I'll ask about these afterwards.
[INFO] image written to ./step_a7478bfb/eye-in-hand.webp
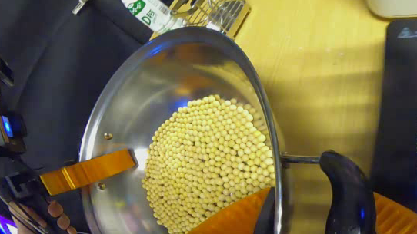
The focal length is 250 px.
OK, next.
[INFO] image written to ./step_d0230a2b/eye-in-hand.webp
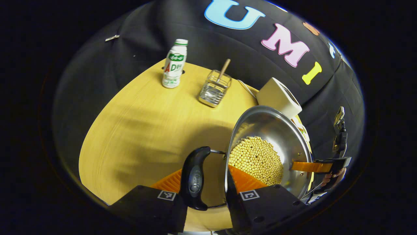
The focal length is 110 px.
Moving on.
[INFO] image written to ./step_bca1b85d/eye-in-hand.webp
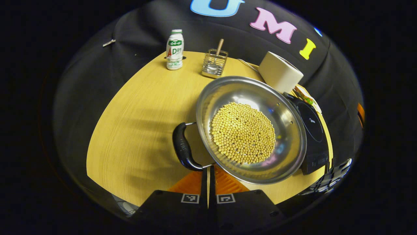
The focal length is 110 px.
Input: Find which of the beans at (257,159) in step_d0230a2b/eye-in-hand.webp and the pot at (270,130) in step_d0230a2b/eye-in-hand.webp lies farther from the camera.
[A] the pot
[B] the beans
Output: A
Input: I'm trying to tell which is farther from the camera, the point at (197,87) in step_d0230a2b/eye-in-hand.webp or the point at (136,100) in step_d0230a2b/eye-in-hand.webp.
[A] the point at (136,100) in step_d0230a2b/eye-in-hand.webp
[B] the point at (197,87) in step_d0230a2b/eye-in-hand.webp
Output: B
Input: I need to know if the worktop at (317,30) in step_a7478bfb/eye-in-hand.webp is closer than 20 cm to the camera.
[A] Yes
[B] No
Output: B
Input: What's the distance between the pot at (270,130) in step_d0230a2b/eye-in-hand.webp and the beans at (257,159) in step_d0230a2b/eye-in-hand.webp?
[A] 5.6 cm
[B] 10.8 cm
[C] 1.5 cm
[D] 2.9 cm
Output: B
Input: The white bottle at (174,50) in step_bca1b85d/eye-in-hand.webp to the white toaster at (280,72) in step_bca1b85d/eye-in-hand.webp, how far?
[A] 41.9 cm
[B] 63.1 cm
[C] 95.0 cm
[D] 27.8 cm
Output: A
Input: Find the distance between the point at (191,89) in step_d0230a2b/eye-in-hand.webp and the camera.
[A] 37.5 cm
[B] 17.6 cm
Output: A
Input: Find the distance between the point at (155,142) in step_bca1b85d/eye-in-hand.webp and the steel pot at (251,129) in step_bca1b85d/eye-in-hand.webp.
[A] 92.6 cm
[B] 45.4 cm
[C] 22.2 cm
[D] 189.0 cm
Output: C
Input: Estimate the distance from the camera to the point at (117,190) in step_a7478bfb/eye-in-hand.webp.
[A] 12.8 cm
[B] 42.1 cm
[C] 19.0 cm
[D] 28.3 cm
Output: D
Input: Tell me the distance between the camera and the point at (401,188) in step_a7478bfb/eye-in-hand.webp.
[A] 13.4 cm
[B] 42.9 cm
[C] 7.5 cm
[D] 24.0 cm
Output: A
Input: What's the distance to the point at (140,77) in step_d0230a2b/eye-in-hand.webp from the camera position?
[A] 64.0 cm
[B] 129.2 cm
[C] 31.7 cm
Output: C
